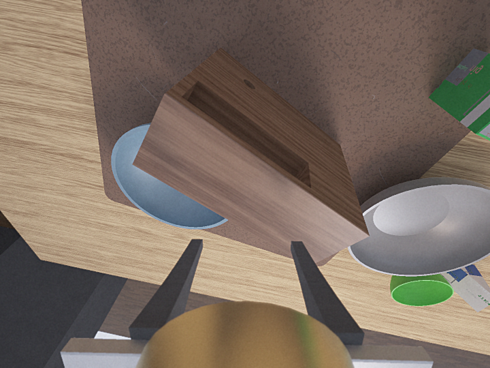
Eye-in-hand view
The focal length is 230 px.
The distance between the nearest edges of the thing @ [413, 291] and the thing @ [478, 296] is 2.3 cm.
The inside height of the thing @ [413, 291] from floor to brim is 3.8 cm.
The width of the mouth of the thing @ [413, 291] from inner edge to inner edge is 8.0 cm.
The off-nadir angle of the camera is 40 degrees.
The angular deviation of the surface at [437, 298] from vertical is 9 degrees.
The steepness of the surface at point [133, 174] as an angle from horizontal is 52 degrees.
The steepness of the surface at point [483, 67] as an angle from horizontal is 90 degrees.
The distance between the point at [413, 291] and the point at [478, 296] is 8.0 cm.
